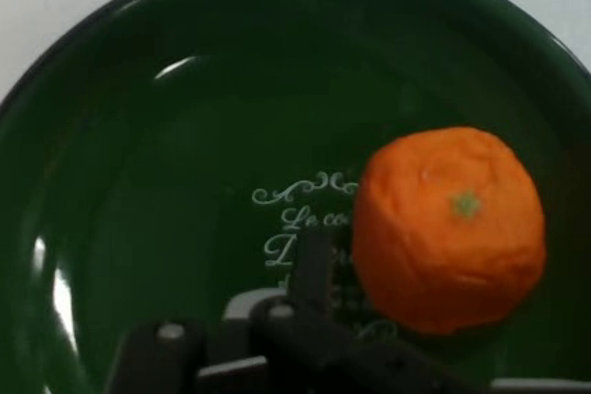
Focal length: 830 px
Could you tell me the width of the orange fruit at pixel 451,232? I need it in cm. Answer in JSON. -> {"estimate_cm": 5.9}
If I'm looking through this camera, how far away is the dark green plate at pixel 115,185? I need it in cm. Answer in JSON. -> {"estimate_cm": 28.9}
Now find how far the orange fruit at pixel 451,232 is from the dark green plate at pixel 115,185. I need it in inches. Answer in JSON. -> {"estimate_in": 4.8}
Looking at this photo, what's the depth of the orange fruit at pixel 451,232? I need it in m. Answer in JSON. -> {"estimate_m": 0.239}
